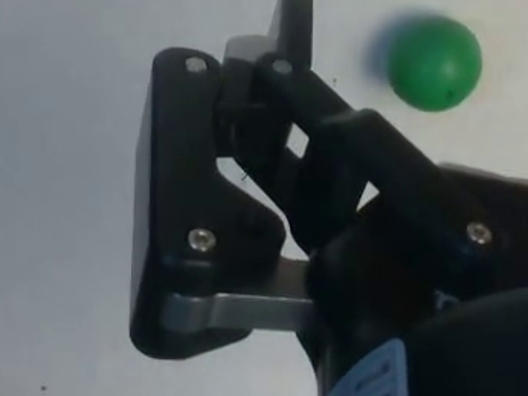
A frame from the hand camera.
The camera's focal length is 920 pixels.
How far into the scene is the green ball, counting from the camera? Answer: 41.3 cm
The green ball: how wide? Answer: 4.2 cm
